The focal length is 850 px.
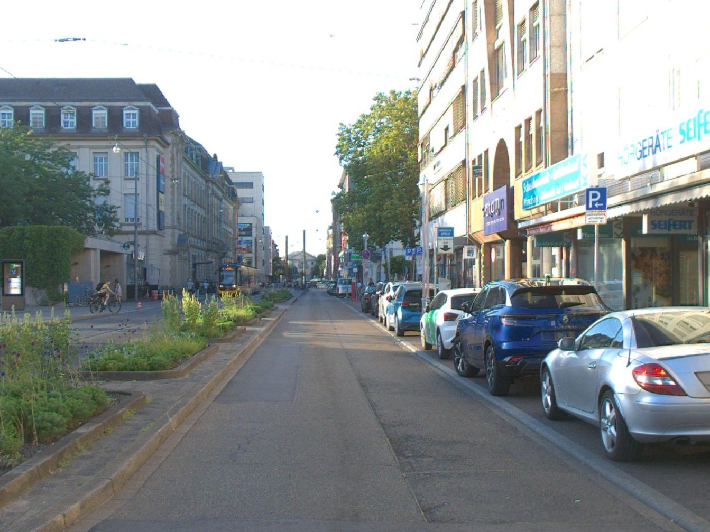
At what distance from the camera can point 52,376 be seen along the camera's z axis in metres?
9.48

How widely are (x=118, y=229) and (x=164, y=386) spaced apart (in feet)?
227

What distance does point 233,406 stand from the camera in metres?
11.1

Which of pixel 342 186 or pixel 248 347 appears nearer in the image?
pixel 248 347

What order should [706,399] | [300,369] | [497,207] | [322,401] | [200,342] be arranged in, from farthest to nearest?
1. [497,207]
2. [200,342]
3. [300,369]
4. [322,401]
5. [706,399]

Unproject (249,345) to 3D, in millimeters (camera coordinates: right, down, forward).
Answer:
(-2555, 1836, 20634)

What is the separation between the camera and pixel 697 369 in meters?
6.80

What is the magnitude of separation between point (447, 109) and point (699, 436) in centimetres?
3758

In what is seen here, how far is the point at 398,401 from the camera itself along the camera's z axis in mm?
11784

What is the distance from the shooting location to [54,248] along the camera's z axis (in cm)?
5523

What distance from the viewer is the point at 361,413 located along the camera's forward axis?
10691 mm

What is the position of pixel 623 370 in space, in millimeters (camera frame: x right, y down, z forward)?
(2362, 871, 7546)

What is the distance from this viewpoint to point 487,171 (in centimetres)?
3552

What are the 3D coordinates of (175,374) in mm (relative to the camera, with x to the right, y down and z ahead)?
(-2777, 1595, 13122)

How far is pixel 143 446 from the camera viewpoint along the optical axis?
307 inches

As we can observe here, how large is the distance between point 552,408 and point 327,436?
2.90m

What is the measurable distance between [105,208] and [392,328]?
53.2 meters

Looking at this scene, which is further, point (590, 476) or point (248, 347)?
point (248, 347)

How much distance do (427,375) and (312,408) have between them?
4.73 m

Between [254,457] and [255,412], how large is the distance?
8.53 ft

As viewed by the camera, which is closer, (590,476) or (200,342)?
(590,476)

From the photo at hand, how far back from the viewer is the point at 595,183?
756 inches

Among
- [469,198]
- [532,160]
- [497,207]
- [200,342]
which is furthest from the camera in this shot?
[469,198]
